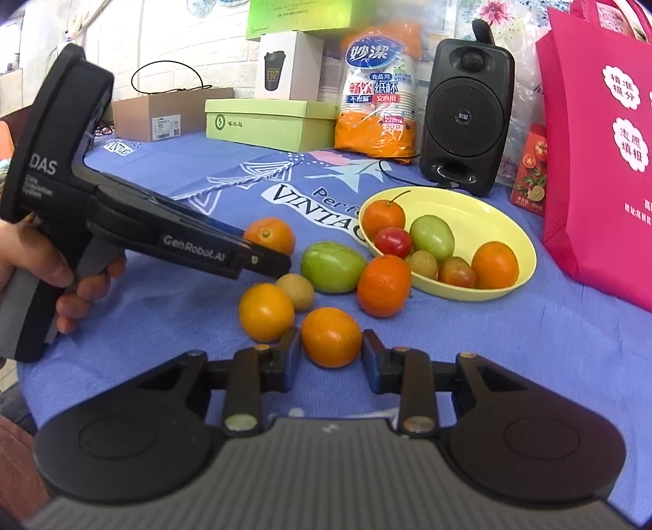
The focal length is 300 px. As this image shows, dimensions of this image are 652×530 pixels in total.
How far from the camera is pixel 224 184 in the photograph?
0.361 m

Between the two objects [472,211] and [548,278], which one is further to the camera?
[472,211]

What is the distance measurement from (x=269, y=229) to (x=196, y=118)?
622 millimetres

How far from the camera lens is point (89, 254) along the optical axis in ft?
0.419

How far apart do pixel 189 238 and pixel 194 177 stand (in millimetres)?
304

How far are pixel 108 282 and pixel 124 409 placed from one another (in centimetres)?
13.6

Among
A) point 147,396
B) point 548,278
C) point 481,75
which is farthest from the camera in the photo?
point 481,75

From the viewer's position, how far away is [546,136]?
303mm

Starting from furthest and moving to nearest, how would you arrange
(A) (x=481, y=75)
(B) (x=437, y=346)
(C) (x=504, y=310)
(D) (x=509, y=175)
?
(D) (x=509, y=175) > (A) (x=481, y=75) > (C) (x=504, y=310) > (B) (x=437, y=346)

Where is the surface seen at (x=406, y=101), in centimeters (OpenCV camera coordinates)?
(13.2, -27.2, 45.1)

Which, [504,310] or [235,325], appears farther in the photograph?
[504,310]

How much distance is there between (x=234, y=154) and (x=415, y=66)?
359 mm

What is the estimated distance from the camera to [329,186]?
371mm

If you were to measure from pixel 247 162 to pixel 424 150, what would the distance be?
26.9cm

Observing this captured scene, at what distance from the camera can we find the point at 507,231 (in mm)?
294

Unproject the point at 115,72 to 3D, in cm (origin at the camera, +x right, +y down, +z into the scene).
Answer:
(-106.4, -94.4, 99.8)

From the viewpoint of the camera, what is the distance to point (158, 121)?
572 mm

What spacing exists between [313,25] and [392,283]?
0.522 m

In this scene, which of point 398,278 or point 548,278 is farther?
point 548,278

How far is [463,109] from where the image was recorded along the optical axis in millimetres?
355

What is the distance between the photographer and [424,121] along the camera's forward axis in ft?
1.333

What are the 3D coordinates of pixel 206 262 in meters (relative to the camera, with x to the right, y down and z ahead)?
(-0.059, 0.000, 0.139)

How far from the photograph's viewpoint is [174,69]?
2.607 ft
